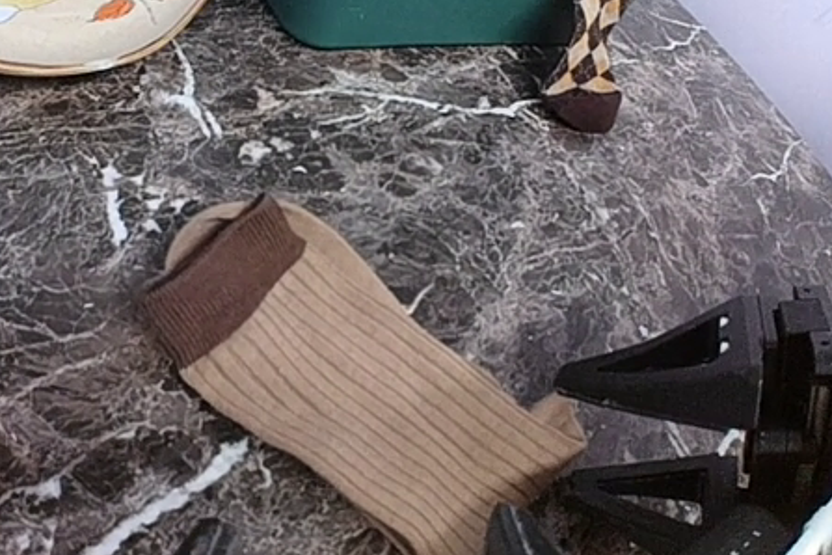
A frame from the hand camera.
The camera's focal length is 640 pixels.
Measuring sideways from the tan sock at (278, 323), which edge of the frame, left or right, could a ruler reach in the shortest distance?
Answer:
left
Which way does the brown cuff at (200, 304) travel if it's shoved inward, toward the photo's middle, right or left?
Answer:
right
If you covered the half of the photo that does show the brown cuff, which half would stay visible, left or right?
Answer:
right
